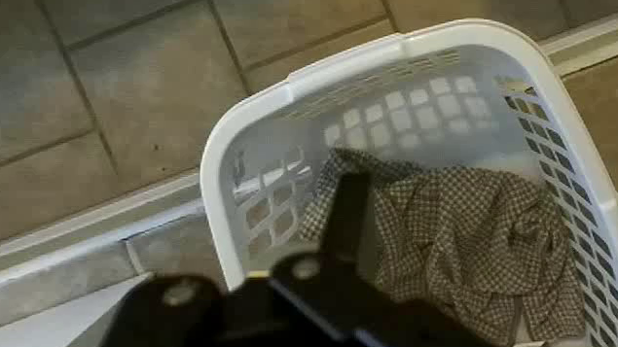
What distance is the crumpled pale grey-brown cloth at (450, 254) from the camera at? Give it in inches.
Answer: About 35.6 inches
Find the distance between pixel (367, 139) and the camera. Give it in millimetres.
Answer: About 923 millimetres
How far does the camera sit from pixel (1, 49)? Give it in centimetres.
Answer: About 118.0 centimetres
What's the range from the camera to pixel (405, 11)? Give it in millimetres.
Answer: About 1039 millimetres
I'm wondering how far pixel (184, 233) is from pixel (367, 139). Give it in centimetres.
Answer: About 32.1 centimetres
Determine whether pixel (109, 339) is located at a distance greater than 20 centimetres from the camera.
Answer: No
